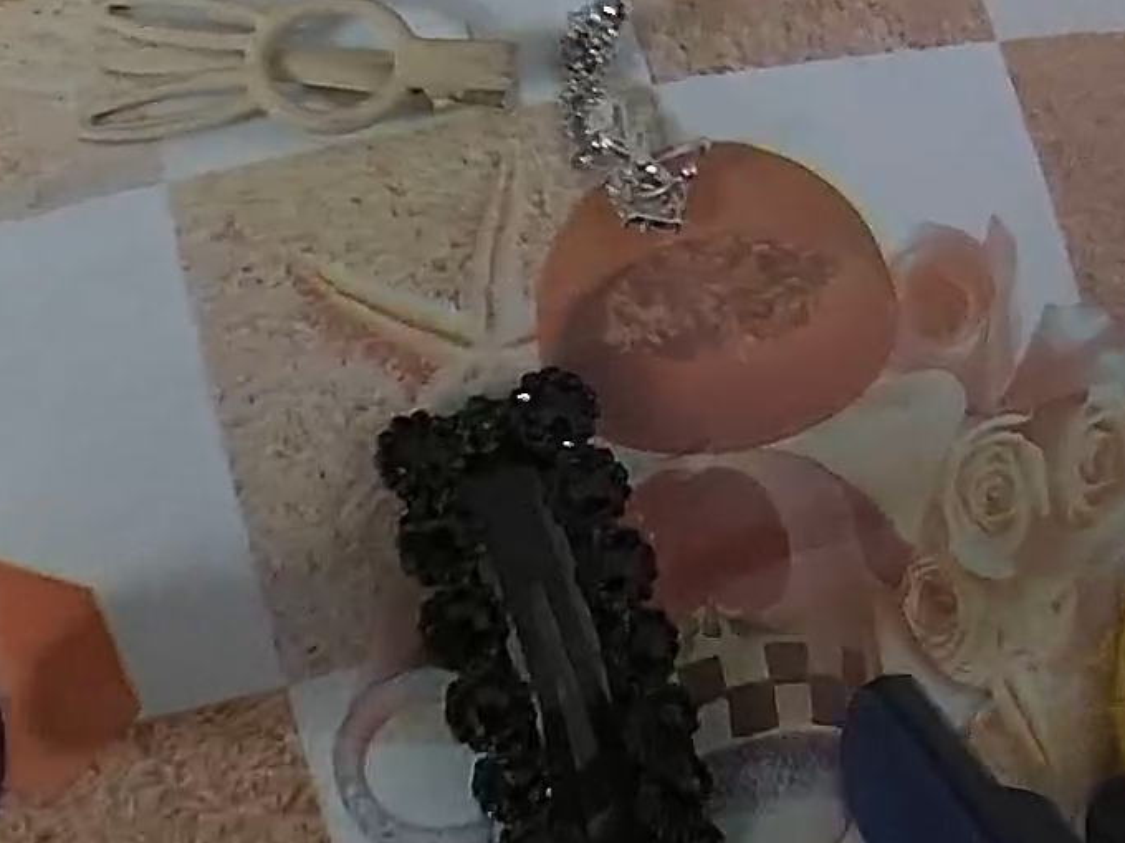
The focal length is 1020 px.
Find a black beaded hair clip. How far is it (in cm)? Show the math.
Pixel: (569, 701)
Edge pixels: (447, 716), (675, 647)
Size in pixels = sqrt((675 - 447)**2 + (716 - 647)**2) = 238 px
True size ~ 2.9 cm
Distance from the camera = focal length * true size / size in pixels = 1020 * 2.9 / 238 = 12.4 cm
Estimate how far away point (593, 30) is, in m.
0.133
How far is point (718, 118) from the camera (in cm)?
13.5
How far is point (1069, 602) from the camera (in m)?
0.137
